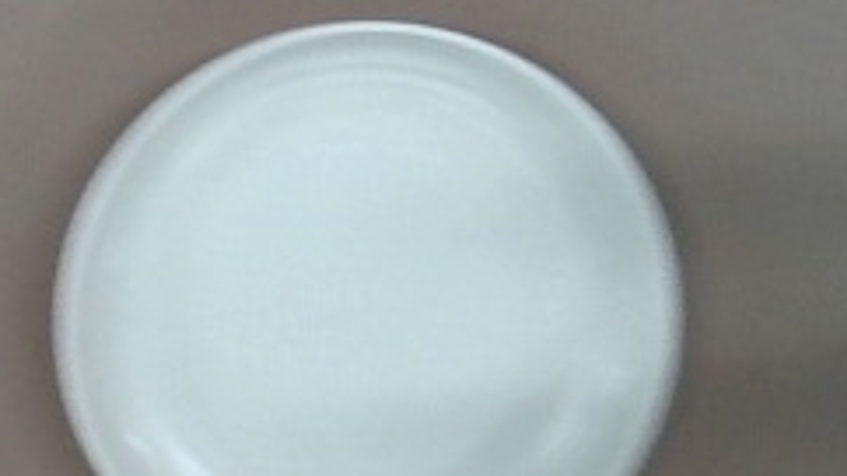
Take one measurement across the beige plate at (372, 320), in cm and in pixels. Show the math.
Physical size ≈ 20.3 cm
Opposite edges: (54, 322), (684, 322)
Apparent size = 684 − 54 = 630 px
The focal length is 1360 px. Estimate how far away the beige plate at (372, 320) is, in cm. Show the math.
Depth = focal length × physical size / apparent size = 1360 × 20.3 / 630 = 43.8 cm
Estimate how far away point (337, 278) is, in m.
0.455
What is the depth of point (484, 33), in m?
0.443
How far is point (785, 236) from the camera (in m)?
0.454
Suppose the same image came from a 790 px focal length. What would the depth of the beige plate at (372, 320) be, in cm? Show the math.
Depth = focal length × physical size / apparent size = 790 × 20.3 / 630 = 25.5 cm
